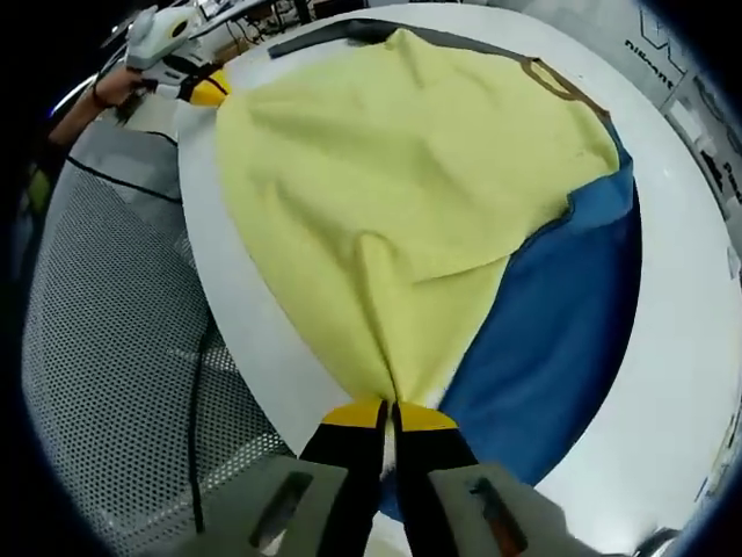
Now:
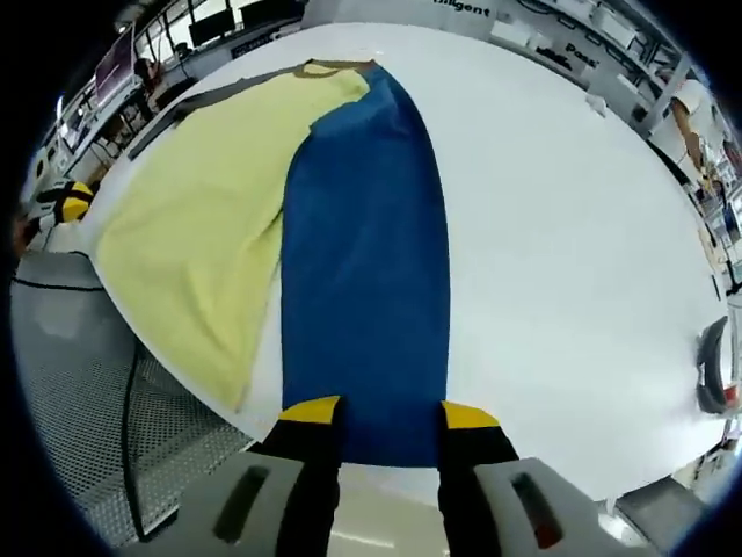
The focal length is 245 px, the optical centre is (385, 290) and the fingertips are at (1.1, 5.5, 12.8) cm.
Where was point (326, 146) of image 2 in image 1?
[569, 236]
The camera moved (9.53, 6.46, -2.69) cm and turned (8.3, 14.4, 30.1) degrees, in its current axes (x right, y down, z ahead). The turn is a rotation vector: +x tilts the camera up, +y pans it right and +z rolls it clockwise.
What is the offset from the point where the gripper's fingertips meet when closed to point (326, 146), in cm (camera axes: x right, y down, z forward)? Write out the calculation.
Same point in image 1: (569, 236)
Lens distortion: too large to triangulate
Estimated depth ≈ 16.0 cm
Right of the camera ≈ -4.5 cm
Down from the camera ≈ -11.0 cm
From the fingertips = (right, down, depth) − fingertips = (-4.5, -11.0, 16.0) − (1.1, 5.5, 12.8) = (-5.6, -16.5, 3.2) cm
Is that point where the fingertips would close? no
